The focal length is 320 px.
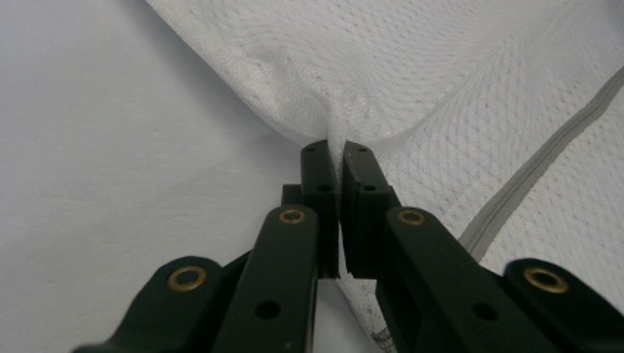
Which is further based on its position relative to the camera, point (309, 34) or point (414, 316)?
point (309, 34)

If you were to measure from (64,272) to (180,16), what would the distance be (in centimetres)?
9.3

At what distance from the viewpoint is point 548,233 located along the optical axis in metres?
0.15

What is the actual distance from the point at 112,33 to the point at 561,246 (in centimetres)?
21.7

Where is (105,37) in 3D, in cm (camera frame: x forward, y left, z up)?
(11.5, 7.5, 5.1)

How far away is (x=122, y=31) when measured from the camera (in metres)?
0.12

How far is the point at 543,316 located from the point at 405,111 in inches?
4.21

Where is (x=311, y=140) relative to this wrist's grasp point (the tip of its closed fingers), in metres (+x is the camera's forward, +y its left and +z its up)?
(0.007, 0.005, 0.008)

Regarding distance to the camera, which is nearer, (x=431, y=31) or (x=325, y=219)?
(x=325, y=219)

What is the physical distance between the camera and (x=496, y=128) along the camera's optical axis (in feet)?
0.53

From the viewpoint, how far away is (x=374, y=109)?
5.40 inches

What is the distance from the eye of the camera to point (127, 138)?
4.19 inches

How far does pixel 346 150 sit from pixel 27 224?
0.313 ft

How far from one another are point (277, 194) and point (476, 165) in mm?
98

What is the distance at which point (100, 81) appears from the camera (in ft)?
0.36

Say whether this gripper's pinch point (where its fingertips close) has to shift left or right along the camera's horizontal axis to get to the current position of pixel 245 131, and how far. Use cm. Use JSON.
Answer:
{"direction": "left", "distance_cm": 3.0}

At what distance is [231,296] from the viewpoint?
6.4 centimetres

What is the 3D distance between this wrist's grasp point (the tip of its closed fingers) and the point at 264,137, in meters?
0.03

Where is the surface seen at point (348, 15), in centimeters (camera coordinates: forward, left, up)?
(15.7, -1.8, 8.0)

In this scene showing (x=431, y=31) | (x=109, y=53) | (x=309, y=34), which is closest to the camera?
(x=109, y=53)

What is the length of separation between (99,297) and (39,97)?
67 millimetres

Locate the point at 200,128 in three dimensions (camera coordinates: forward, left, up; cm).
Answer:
(11.6, 4.1, 1.8)

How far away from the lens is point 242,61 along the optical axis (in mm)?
116

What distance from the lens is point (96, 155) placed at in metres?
0.10

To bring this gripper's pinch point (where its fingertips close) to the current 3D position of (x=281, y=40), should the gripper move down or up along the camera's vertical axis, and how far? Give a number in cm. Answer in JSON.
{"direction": "up", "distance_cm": 5.0}

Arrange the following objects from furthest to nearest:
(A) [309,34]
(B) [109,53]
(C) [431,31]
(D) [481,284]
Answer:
(C) [431,31] → (A) [309,34] → (B) [109,53] → (D) [481,284]

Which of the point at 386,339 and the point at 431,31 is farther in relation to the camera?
the point at 431,31
